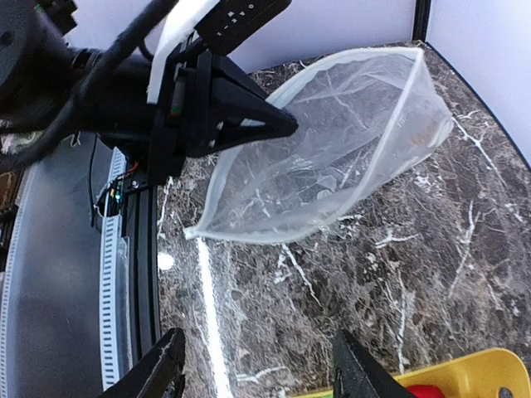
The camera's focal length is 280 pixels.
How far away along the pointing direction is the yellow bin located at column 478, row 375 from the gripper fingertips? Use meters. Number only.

0.06

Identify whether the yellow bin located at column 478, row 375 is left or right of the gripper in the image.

right

